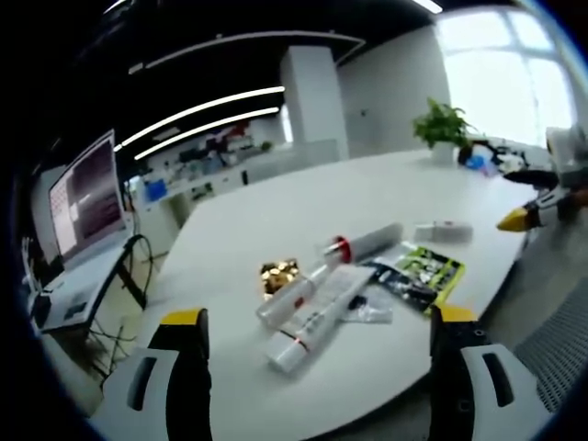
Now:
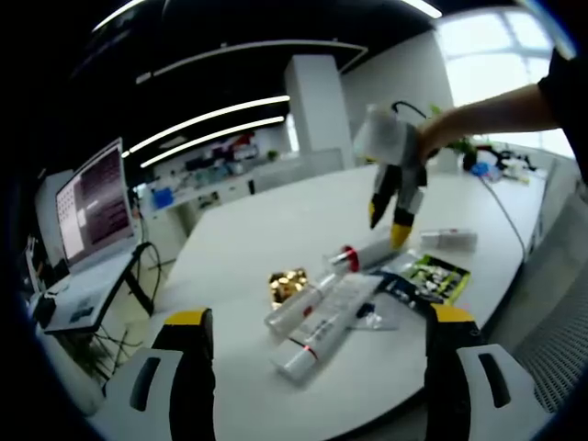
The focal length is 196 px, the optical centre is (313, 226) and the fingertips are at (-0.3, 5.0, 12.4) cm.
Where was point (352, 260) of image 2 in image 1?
[344, 251]
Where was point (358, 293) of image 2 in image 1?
[351, 285]
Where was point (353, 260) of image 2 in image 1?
[345, 251]
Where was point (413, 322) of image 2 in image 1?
[407, 315]
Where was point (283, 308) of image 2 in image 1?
[274, 299]
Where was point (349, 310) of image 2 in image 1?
[341, 302]
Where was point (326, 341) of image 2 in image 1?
[317, 333]
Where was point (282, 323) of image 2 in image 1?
[273, 315]
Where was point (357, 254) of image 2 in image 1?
[350, 244]
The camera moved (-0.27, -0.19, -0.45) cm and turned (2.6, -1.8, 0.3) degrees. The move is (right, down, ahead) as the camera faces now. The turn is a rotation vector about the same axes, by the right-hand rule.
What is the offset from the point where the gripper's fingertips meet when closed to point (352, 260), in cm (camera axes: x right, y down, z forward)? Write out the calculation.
In image 1: (344, 251)
Lens distortion: small
With the camera's turn undone = (344, 251) rotated by (-2.6, 1.8, -0.3) degrees = (351, 260)
Parallax in x = 351 - 352 = -1 px, too small to triangulate
Depth: about 30.5 cm
Right of the camera: about 6.2 cm
Down from the camera: about 5.4 cm
From the fingertips = (right, down, depth) - fingertips = (6.2, 5.4, 30.5) - (-0.3, 5.0, 12.4) = (6.5, 0.4, 18.1) cm
Between the fingers? no
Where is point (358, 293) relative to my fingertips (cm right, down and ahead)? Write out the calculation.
In image 1: (351, 285)
Lens distortion: small
With the camera's turn undone = (351, 285) rotated by (-2.6, 1.8, -0.3) degrees = (358, 295)
Parallax in y = 295 - 293 = 2 px, too small to triangulate
Depth: about 24.2 cm
Right of the camera: about 6.0 cm
Down from the camera: about 8.8 cm
From the fingertips = (right, down, depth) - fingertips = (6.0, 8.8, 24.2) - (-0.3, 5.0, 12.4) = (6.3, 3.8, 11.8) cm
Between the fingers? no
